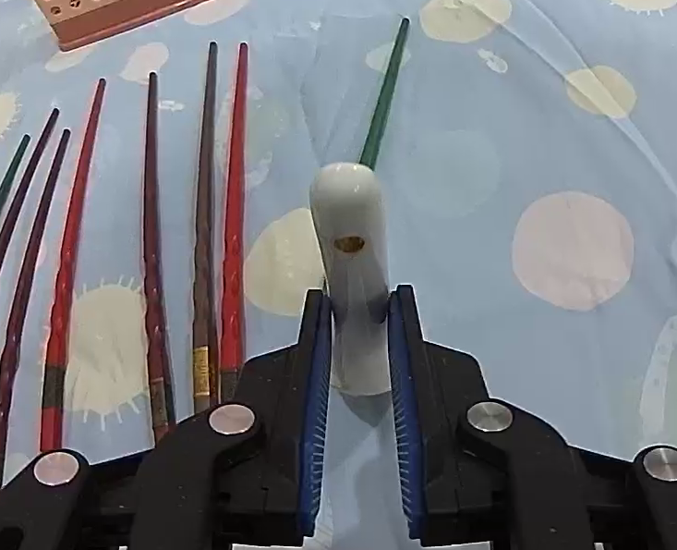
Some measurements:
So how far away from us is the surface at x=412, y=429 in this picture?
82 mm
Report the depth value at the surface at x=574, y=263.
198 mm
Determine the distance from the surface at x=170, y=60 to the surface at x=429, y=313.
237 mm
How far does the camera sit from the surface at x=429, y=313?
204 mm
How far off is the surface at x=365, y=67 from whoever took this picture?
279 mm
